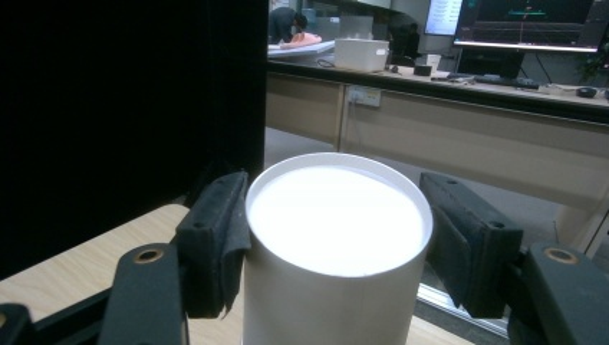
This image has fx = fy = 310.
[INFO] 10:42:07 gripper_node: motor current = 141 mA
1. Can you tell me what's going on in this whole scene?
A dark two-fingered gripper is around a white cylindrical object above a light wood-coloured surface. Behind it is an office-like room with a long desk holding a white box, a mouse and other items. A person is leaning over at the upper left, and a large black area fills the left side.
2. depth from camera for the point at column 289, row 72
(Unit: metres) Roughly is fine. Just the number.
1.20
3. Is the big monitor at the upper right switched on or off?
It is switched on and showing a mostly dark display.
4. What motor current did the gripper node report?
141 mA
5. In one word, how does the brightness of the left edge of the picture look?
Dark
